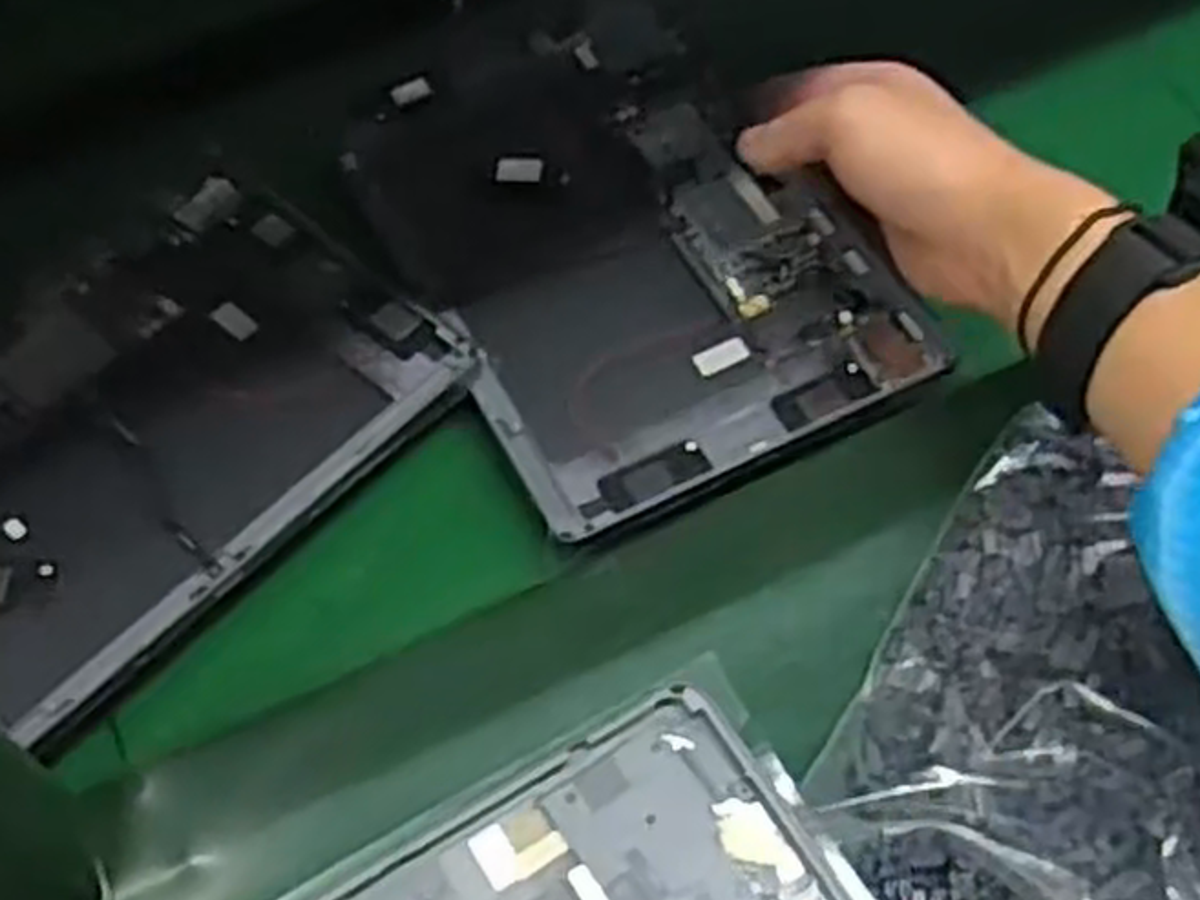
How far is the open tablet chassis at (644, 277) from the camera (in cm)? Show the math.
Edges: (512, 39), (761, 468)
True span ≈ 20.1 cm
Apparent span = sqrt((761 - 512)^2 + (468 - 39)^2) = 496 px
Focal length ≈ 1340 px
Distance from the camera = focal length * true span / apparent span = 1340 * 20.1 / 496 = 54.3 cm
